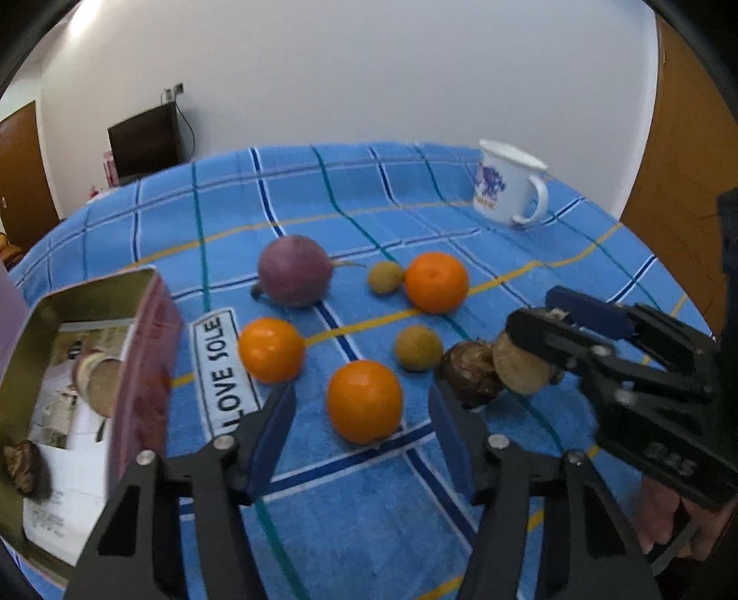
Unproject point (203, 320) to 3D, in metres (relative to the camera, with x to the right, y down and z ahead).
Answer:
(-0.113, 0.003, 0.179)

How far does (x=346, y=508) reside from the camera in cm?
10.5

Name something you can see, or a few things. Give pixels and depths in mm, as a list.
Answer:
- orange (365,400): 117 mm
- dark round fruit (471,372): 140 mm
- purple round fruit (294,276): 164 mm
- pink tin (152,351): 126 mm

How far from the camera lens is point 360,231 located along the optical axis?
27.3 cm

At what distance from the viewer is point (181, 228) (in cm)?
24.7

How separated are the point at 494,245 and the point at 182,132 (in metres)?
1.816

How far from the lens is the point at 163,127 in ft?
3.404

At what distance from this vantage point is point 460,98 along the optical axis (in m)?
0.868

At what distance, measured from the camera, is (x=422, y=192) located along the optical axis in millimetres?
355

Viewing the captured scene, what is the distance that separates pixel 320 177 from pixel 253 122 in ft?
4.157

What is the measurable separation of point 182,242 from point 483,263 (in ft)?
0.990

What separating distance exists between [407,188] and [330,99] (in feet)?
3.478

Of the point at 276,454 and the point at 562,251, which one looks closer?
the point at 276,454

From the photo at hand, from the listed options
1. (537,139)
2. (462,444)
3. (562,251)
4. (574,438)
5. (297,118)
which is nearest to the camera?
(462,444)

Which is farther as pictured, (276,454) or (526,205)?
(526,205)

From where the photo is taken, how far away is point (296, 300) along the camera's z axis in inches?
6.87

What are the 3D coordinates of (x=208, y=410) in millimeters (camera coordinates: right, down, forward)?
(-85, 53, 134)

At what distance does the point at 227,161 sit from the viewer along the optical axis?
0.913 feet
